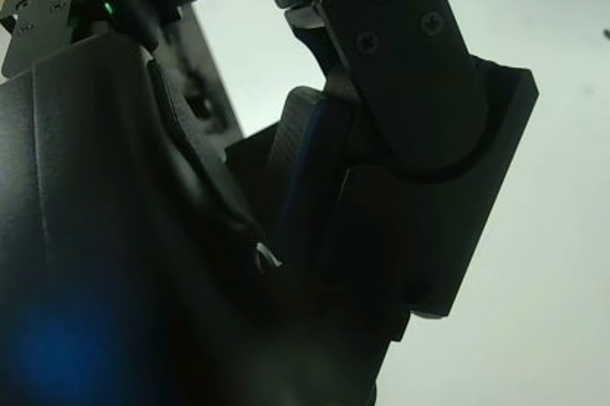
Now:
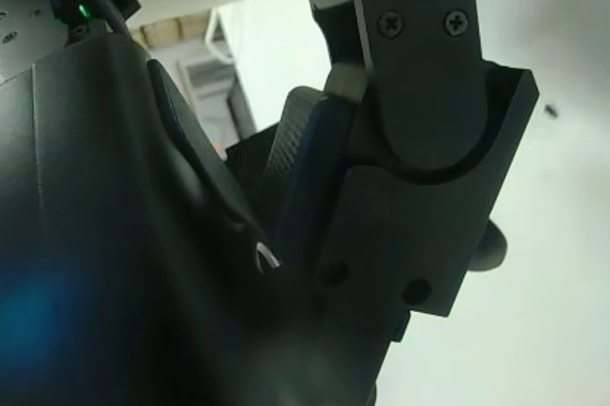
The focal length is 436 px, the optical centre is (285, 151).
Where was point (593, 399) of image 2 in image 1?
out of view
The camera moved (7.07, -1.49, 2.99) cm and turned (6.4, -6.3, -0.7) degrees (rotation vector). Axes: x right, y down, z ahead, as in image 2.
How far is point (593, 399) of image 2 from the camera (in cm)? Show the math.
Match in image 1: out of view, so can't triangulate
Estimated depth ≈ 15.7 cm
